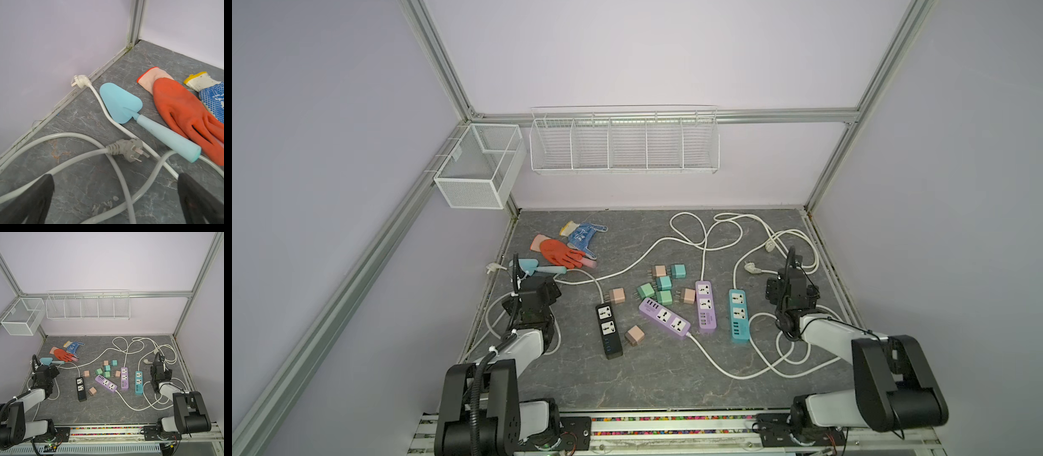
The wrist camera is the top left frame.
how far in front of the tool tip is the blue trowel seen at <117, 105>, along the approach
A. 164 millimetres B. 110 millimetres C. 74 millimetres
A
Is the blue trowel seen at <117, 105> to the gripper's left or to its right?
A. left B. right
B
